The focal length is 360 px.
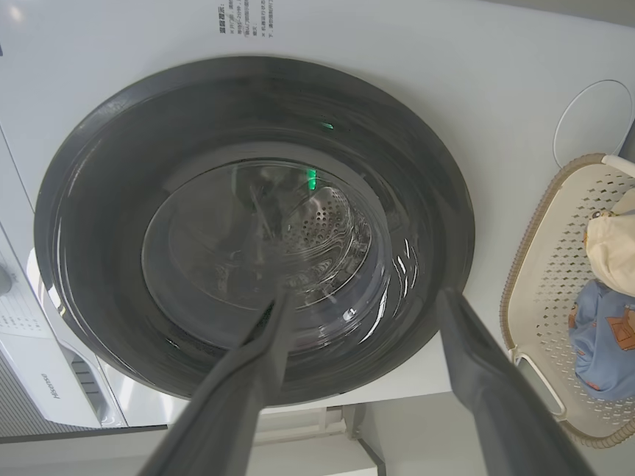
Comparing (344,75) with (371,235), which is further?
(371,235)

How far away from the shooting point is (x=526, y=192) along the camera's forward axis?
45.1 cm

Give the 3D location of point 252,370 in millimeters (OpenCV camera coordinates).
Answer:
(-15, 30, 82)

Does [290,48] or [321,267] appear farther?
[321,267]

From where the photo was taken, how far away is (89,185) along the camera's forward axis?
1.168 ft

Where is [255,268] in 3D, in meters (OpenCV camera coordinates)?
(-0.085, 0.043, 0.513)

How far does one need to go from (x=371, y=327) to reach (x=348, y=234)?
0.470ft

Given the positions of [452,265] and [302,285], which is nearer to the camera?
[452,265]

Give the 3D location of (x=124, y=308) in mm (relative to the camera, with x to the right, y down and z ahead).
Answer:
(-227, 85, 445)

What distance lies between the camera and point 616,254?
344 millimetres

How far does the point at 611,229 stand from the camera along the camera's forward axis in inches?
13.48

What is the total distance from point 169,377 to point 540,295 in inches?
21.29

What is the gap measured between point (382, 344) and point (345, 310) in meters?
0.08

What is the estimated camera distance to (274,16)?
343mm

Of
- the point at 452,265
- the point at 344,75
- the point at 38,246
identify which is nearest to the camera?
the point at 344,75

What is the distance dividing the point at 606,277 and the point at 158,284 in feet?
1.71

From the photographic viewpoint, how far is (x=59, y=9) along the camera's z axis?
330 mm

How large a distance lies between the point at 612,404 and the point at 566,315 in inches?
6.03

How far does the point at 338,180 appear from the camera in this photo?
0.43 meters

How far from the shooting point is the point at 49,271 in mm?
393

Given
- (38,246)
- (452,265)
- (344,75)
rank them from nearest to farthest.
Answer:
1. (344,75)
2. (38,246)
3. (452,265)

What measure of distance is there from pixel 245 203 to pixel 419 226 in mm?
212

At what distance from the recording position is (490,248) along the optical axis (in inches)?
19.18
